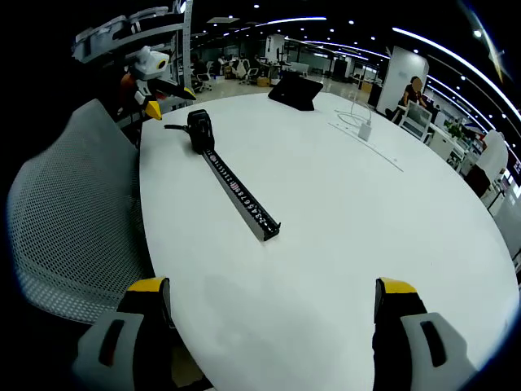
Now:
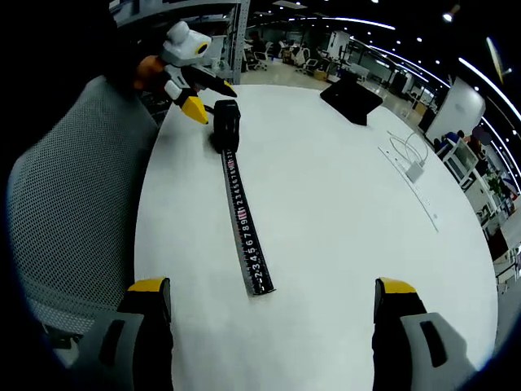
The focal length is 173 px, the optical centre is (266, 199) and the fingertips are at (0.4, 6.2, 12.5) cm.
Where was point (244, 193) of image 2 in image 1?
[235, 176]
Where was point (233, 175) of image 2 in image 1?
[218, 164]
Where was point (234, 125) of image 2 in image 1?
[208, 127]
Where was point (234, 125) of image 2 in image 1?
[208, 128]
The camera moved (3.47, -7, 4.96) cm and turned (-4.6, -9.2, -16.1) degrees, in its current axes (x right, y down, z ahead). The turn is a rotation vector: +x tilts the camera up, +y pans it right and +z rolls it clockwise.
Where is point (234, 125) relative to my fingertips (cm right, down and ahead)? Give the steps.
Same point in image 1: (208, 127)
Lens distortion: too large to triangulate
Depth ≈ 26.9 cm
Right of the camera ≈ -5.6 cm
Down from the camera ≈ -12.6 cm
From the fingertips = (right, down, depth) − fingertips = (-5.6, -12.6, 26.9) − (0.4, 6.2, 12.5) = (-6.0, -18.8, 14.4) cm
If I closed now, would that point be between the fingertips? no
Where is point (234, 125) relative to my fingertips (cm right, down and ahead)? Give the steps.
Same point in image 1: (208, 128)
Lens distortion: too large to triangulate
Depth ≈ 26.9 cm
Right of the camera ≈ -5.5 cm
Down from the camera ≈ -12.4 cm
From the fingertips = (right, down, depth) − fingertips = (-5.5, -12.4, 26.9) − (0.4, 6.2, 12.5) = (-5.9, -18.6, 14.4) cm
If I closed now, would that point be between the fingertips? no
